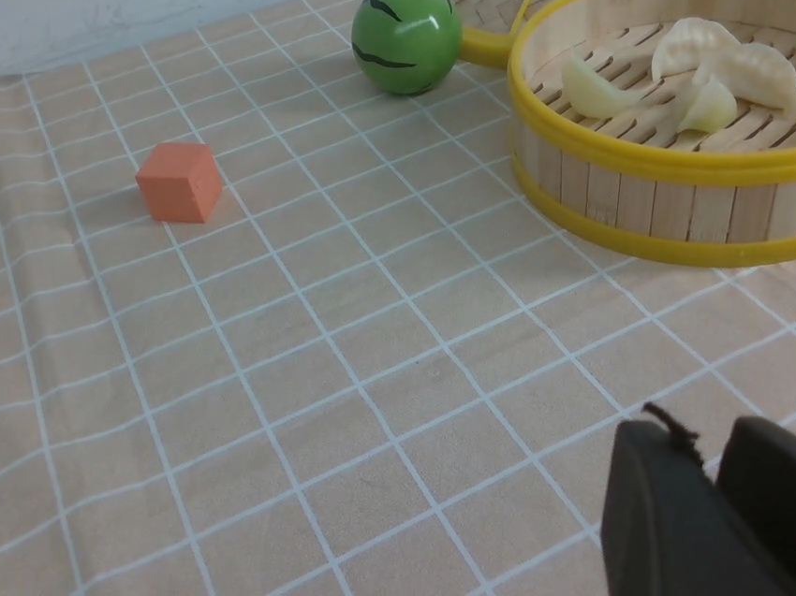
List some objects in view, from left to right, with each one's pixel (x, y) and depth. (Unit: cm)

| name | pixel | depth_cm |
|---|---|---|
| orange block | [176, 181] | 50.6 |
| white dumpling | [589, 94] | 48.1 |
| white dumpling | [690, 40] | 50.7 |
| white dumpling | [709, 107] | 45.5 |

